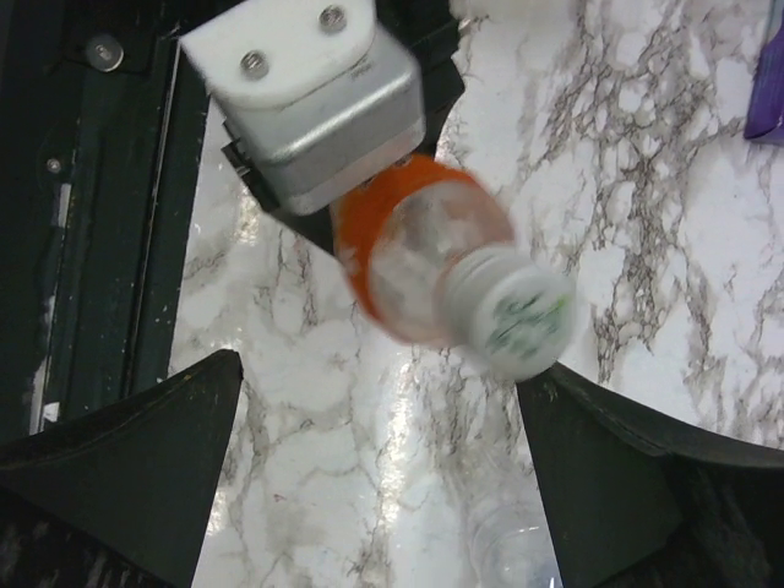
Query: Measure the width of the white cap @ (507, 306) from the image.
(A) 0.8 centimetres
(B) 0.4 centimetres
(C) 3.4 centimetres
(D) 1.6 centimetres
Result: C
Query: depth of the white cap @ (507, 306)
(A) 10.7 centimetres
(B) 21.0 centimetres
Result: A
